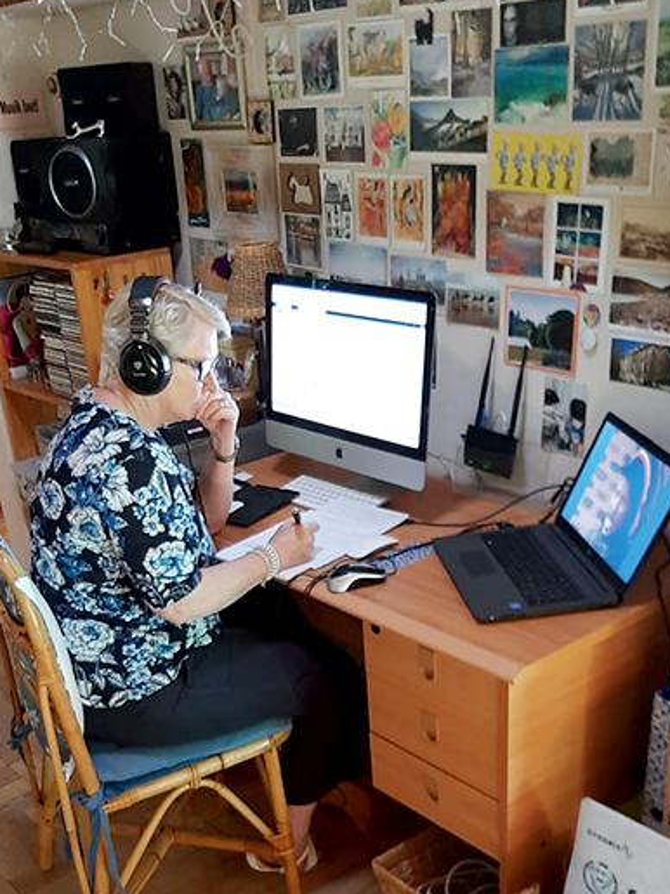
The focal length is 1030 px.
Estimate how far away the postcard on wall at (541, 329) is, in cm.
202.9
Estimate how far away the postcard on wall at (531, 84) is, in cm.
189.1
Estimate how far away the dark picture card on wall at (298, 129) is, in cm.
240.4
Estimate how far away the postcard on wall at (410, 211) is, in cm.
221.1
